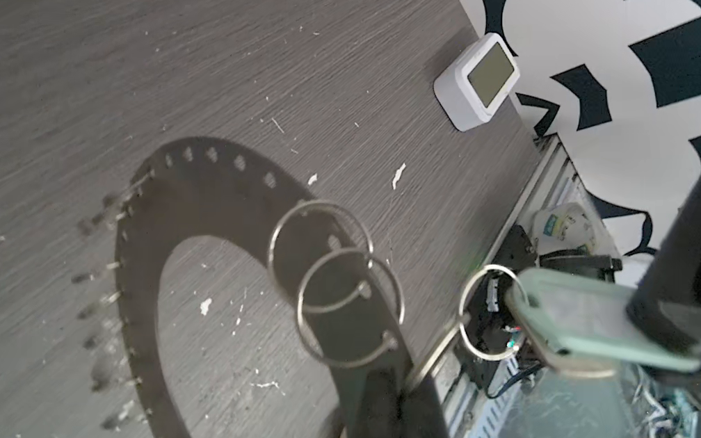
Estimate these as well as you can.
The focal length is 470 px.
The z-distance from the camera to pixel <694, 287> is 11.4 centimeters.
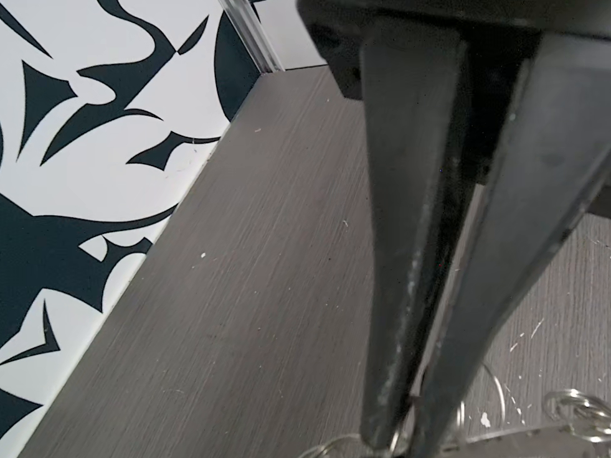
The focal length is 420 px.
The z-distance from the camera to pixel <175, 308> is 57.4 centimeters.
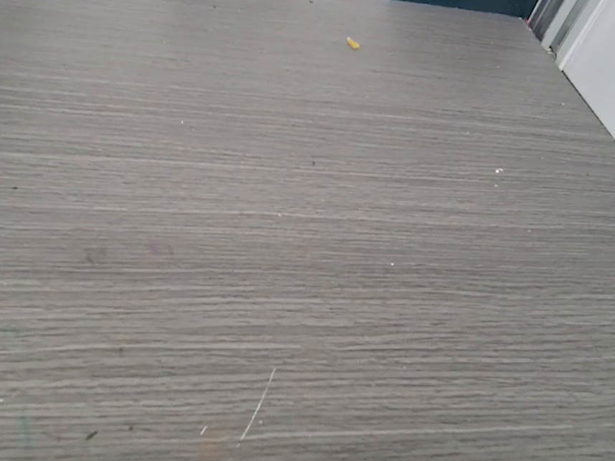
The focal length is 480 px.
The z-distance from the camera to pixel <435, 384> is 18.3 centimeters.
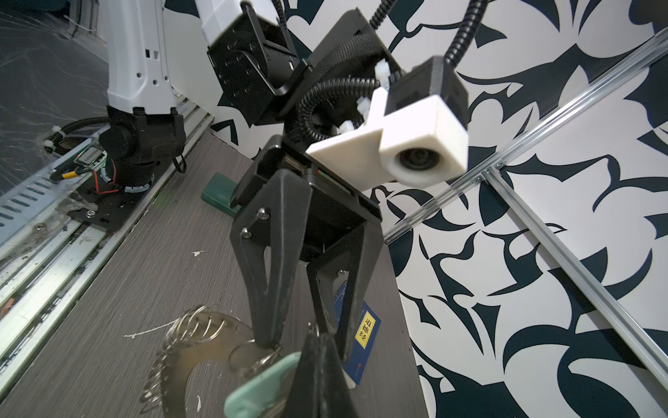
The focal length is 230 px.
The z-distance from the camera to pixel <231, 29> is 21.5 centimeters.
